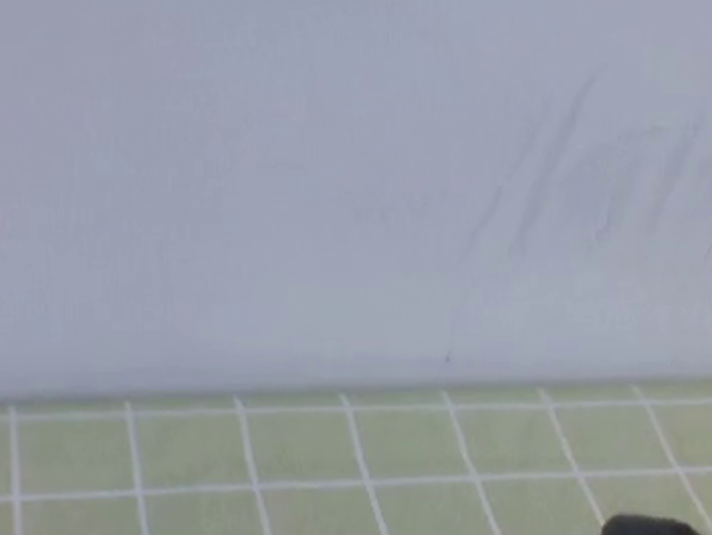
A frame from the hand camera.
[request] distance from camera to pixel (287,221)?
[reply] Roughly 0.481 meters
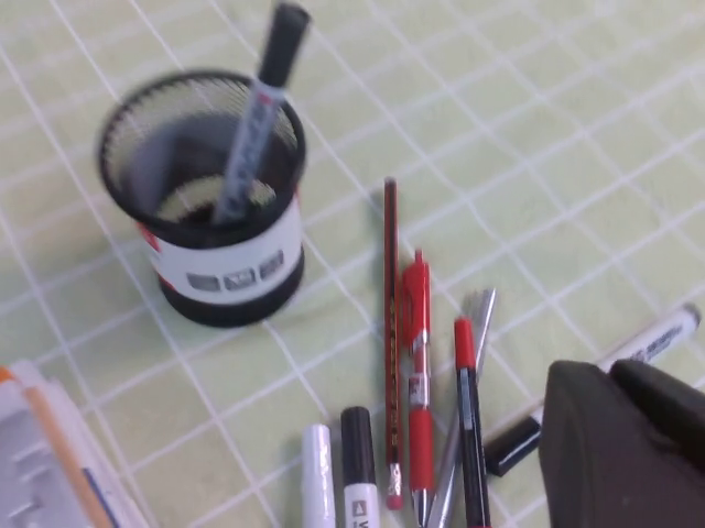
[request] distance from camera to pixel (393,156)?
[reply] Roughly 0.423 meters
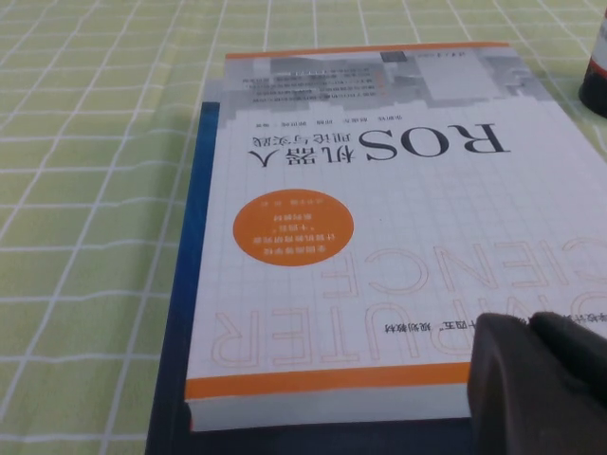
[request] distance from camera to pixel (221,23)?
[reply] Roughly 0.588 meters
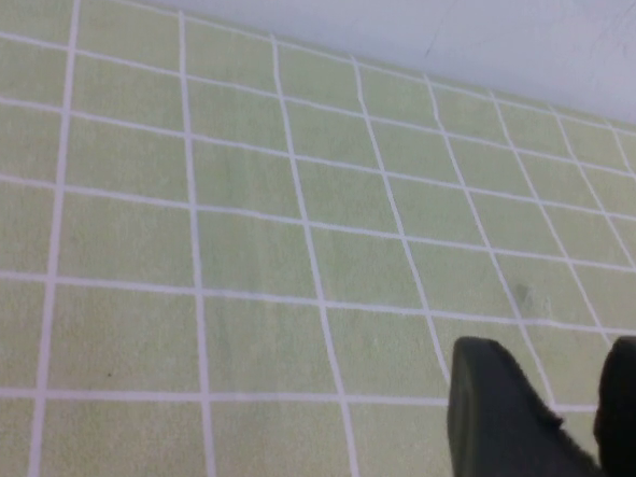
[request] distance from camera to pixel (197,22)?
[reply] Roughly 0.333 meters
